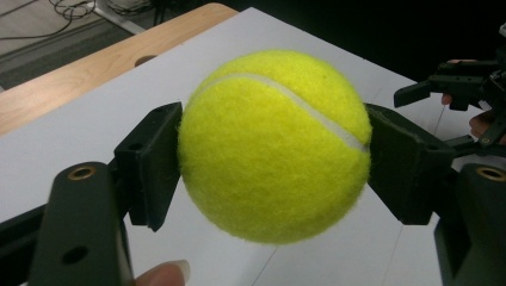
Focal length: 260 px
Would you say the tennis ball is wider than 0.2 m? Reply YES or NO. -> NO
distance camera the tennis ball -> 0.078 m
